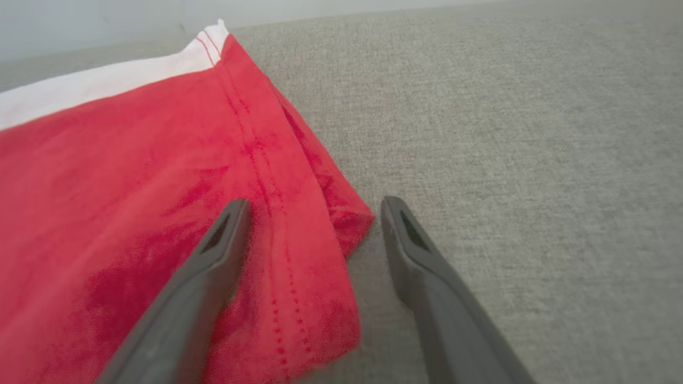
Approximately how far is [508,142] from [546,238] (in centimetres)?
3.3

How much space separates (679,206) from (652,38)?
0.095 m

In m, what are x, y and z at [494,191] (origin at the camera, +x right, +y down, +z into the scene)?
(0.041, 0.000, 0.090)

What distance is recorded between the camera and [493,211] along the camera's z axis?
8.6 centimetres

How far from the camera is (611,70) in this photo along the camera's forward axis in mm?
122

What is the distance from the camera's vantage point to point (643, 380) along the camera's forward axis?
6.2 cm

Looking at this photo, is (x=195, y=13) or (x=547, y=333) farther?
(x=195, y=13)

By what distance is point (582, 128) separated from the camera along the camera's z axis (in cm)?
10.3

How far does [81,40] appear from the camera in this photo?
0.394m

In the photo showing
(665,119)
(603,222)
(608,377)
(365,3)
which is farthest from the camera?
(365,3)

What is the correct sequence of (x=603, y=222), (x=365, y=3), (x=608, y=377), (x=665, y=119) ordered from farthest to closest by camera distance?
(x=365, y=3) → (x=665, y=119) → (x=603, y=222) → (x=608, y=377)

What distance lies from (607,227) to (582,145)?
1.11 inches

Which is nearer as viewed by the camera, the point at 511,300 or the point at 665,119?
the point at 511,300

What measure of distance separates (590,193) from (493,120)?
35mm

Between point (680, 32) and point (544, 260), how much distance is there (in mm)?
146

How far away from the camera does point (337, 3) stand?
0.359 metres

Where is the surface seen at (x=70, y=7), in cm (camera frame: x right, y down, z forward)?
(-30.9, -21.2, 36.1)

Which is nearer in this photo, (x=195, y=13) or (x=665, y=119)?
(x=665, y=119)

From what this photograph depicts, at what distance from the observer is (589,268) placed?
0.247ft

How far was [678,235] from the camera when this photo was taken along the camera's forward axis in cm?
8.0

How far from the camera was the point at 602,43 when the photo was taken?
135 millimetres

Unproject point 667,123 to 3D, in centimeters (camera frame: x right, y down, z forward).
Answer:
(10.2, -2.1, 10.4)

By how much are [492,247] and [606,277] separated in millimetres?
24
